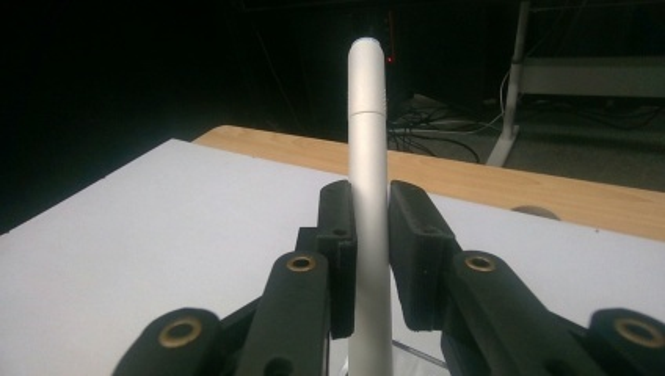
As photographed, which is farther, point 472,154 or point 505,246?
point 472,154

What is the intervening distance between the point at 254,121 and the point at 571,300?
4.487ft

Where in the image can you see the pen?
(369, 133)

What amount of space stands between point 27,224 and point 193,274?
285mm

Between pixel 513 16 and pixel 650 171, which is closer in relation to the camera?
pixel 650 171

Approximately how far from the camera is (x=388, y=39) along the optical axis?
6.278 feet

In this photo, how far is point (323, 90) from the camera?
5.011ft

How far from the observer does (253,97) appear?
1.417m

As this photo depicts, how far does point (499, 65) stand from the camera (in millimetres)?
1645

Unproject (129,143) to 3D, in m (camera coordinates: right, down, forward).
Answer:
(-0.580, -0.127, 0.970)

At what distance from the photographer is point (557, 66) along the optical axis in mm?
1363

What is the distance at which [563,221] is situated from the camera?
0.318 m

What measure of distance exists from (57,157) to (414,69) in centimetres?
172.2

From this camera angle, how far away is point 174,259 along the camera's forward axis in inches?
13.21

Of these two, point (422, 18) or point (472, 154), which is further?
point (422, 18)

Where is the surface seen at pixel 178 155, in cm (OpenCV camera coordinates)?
(-23.6, -4.9, 52.0)

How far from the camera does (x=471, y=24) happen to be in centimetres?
154.4

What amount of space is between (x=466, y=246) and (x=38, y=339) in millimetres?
368
